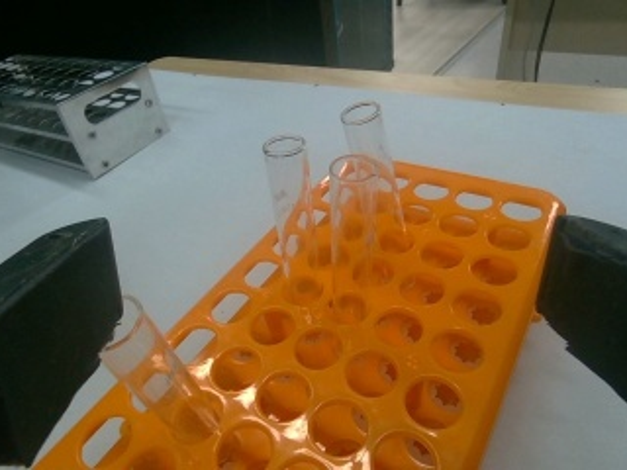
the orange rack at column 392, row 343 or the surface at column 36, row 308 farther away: orange rack at column 392, row 343
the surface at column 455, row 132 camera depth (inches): 14.4
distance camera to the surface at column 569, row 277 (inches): 2.9
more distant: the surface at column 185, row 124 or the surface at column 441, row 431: surface at column 185, row 124
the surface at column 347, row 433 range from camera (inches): 5.4
